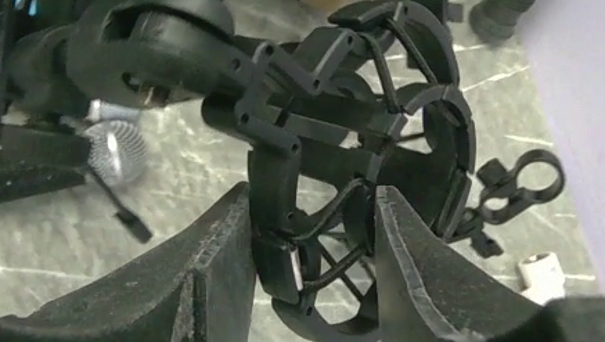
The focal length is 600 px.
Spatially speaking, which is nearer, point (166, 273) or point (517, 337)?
point (517, 337)

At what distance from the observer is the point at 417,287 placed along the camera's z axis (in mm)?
84

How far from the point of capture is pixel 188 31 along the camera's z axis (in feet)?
0.431

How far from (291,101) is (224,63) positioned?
0.116 ft

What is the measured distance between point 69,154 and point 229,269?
2.78 inches

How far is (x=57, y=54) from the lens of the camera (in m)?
0.149

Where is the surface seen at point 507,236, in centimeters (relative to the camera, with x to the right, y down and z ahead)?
(21.2, 6.7, 61.5)

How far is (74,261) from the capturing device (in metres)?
0.478

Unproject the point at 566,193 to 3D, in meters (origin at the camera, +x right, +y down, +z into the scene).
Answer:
(0.294, 0.024, 0.654)

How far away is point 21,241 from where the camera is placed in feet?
1.537

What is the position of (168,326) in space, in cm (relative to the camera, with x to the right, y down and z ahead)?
(-1.6, 1.9, 7.5)

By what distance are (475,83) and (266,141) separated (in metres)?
0.532

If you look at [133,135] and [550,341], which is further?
[133,135]

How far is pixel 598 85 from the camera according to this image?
598 mm

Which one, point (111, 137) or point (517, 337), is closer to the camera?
point (517, 337)

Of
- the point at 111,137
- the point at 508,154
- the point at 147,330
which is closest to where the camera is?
the point at 147,330

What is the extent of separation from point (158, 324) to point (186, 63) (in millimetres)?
73

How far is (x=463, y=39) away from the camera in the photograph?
25.31 inches

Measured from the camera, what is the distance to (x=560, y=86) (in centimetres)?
64.3

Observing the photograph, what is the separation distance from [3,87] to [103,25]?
0.074 meters

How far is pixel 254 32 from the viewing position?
562mm

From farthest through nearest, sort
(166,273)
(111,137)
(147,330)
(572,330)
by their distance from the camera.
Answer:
(111,137)
(166,273)
(147,330)
(572,330)
